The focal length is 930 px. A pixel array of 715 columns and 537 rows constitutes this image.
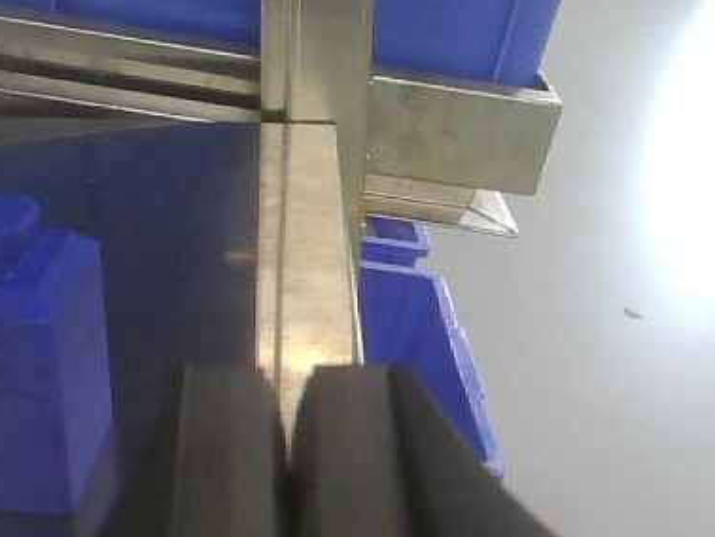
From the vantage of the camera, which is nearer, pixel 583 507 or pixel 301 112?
pixel 301 112

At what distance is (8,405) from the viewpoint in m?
0.261

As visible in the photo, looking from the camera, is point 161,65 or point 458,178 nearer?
point 161,65

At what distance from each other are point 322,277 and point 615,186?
6.576 ft

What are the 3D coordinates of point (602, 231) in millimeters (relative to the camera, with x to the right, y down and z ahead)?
(534, -84, 2097)

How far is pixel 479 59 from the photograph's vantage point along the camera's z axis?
1.993 feet

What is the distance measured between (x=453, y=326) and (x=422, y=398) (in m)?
1.023

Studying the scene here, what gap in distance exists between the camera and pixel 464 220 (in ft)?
2.154

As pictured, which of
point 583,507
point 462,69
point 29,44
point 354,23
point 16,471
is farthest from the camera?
point 583,507

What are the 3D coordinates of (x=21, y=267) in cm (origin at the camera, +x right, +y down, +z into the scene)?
(-9.4, 0.0, 25.8)

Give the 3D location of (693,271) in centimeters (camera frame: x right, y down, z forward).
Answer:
(67.6, 0.1, 196.6)

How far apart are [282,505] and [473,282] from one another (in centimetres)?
182.1

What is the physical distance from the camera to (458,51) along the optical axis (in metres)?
0.604

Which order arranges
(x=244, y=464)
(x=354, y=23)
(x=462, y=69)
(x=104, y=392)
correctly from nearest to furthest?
1. (x=244, y=464)
2. (x=104, y=392)
3. (x=354, y=23)
4. (x=462, y=69)

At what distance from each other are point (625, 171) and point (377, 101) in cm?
188.8

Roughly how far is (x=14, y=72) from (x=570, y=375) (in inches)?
50.65

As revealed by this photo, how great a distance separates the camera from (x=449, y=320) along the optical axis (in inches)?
45.10

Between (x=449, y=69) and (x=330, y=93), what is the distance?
10.9cm

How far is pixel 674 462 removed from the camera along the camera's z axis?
4.902ft

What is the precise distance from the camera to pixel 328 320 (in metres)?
0.367

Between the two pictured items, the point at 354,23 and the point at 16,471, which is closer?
the point at 16,471

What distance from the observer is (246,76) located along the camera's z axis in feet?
1.866

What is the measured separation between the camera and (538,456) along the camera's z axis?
1.487m
